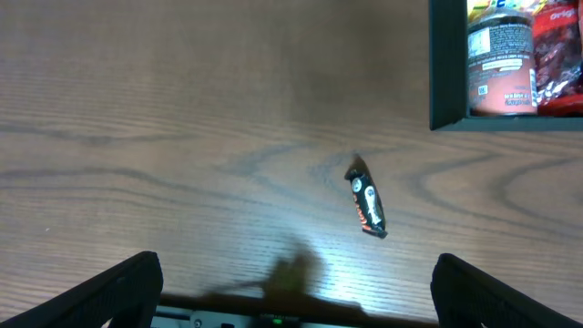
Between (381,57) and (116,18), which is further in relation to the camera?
(116,18)

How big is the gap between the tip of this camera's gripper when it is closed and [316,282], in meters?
0.282

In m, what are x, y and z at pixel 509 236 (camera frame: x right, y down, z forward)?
(0.249, 0.083, 0.337)

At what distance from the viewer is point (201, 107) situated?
0.372 meters

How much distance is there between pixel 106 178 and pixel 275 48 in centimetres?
27.3

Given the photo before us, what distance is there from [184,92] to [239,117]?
7.9 centimetres

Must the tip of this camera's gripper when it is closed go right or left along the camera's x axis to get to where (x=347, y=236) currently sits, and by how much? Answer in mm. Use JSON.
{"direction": "right", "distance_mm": 65}

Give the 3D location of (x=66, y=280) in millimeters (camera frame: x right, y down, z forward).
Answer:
(-296, 151, 382)

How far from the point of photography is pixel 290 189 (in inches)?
14.17

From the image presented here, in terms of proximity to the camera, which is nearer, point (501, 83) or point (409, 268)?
point (501, 83)

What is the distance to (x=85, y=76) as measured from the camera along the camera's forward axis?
1.267 ft

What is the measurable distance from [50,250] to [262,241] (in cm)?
28.3

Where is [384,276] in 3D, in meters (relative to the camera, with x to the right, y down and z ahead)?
(0.108, 0.133, 0.348)

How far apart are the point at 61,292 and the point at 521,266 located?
568mm

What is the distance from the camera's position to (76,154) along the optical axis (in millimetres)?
385

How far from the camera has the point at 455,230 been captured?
1.123ft

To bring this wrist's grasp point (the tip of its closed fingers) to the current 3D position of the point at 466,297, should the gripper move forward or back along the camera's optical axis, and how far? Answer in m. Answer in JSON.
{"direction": "back", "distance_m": 0.019}

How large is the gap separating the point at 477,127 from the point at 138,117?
1.306ft

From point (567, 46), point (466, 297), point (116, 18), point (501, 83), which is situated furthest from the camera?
point (116, 18)

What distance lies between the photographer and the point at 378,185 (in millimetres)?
351

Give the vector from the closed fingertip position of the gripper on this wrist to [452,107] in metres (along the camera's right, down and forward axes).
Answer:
(0.154, -0.089, 0.189)

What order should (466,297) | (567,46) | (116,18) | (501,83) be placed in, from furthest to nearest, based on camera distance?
(116,18)
(567,46)
(501,83)
(466,297)

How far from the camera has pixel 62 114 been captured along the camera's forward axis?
0.388 meters

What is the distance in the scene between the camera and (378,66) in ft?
1.164

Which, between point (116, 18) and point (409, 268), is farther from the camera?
point (116, 18)

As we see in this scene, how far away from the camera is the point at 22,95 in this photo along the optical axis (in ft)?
1.290

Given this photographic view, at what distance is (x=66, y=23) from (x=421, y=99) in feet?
1.539
